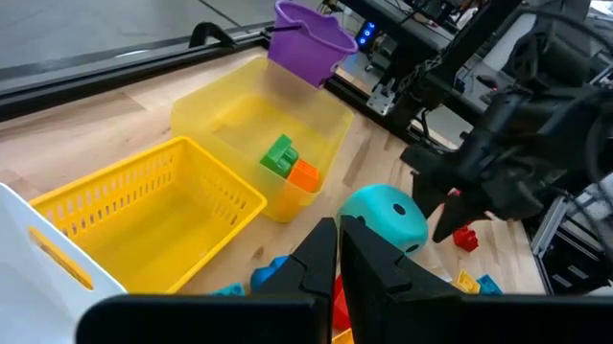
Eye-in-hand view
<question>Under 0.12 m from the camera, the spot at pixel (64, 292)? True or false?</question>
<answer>False.</answer>
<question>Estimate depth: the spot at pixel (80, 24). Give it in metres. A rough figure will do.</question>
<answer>Approximately 2.07 m.</answer>
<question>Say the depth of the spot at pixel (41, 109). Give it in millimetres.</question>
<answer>It's about 333 mm away.</answer>
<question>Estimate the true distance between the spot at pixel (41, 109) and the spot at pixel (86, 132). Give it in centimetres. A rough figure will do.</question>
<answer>~5 cm</answer>
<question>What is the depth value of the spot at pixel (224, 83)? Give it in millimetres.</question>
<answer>I'd estimate 435 mm.</answer>
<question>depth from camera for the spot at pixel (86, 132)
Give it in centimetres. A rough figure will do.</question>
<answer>I'd say 34 cm.</answer>
